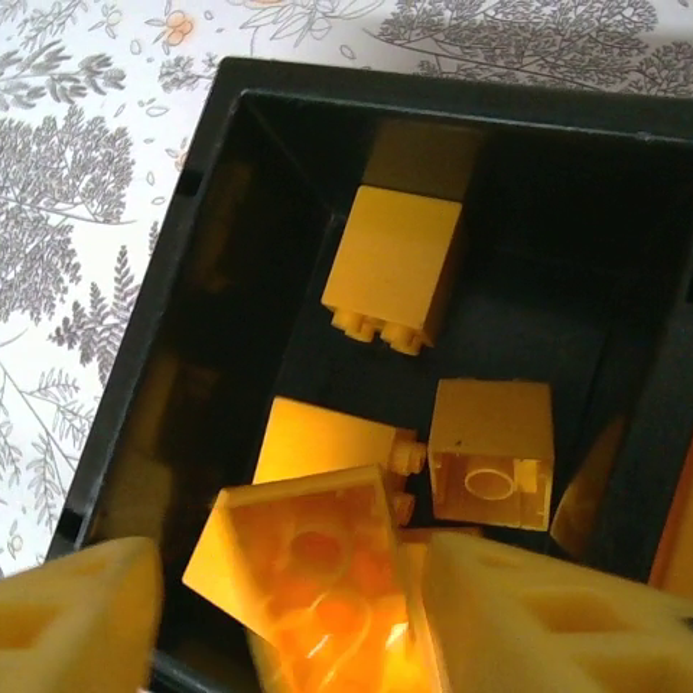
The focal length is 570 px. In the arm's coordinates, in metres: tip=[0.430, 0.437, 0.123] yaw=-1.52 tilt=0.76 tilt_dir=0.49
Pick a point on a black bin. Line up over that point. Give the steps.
Black bin: at (596, 288)
Spot straight below the gripper: (324, 549)
Error right in the picture ≈ 0.065 m
Error up in the picture ≈ 0.069 m
Picture right, in the arm's axes = (cos(yaw), sin(yaw)) = (cos(-1.52), sin(-1.52)) = (0.051, -0.999)
Picture up, in the arm's axes = (-sin(yaw), cos(yaw)) = (0.999, 0.051)
Move = error right × picture right + error up × picture up = 0.065 × (0.051, -0.999) + 0.069 × (0.999, 0.051) = (0.072, -0.061) m
New position = tip + move = (0.430, 0.437) + (0.072, -0.061) = (0.502, 0.376) m
Length of the move = √(0.072² + (-0.061)²) = 0.094 m
Lined up to begin with (within 0.02 m)? 0.094 ≥ 0.02, so no
